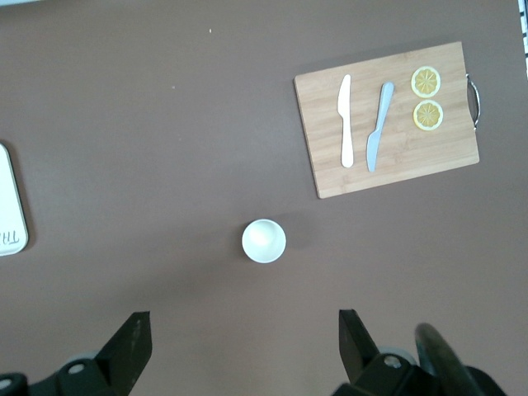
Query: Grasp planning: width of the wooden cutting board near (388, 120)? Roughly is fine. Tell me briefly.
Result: It measures about 34 centimetres.
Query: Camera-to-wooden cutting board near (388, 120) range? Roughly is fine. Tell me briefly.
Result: It's 63 centimetres away.
